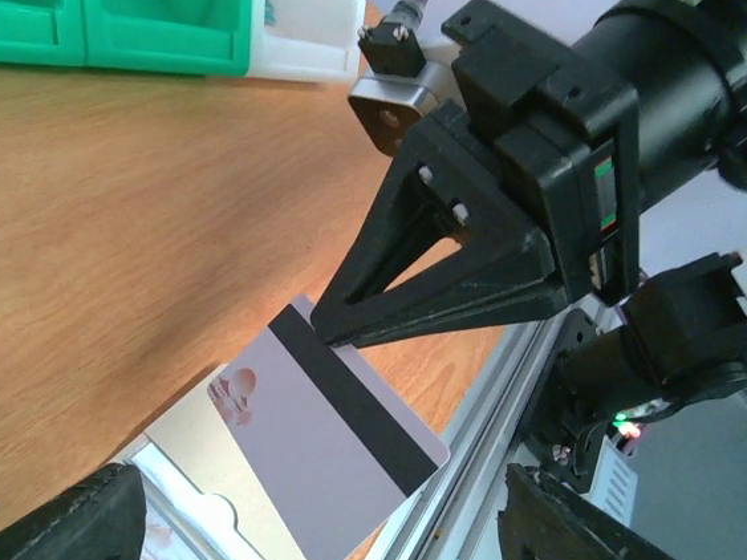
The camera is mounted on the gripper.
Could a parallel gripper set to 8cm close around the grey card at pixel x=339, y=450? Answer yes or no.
Yes
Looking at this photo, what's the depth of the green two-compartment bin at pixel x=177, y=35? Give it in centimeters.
33.8cm
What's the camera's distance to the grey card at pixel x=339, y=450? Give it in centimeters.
16.4cm
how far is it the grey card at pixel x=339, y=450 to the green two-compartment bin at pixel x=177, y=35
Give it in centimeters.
30.1cm
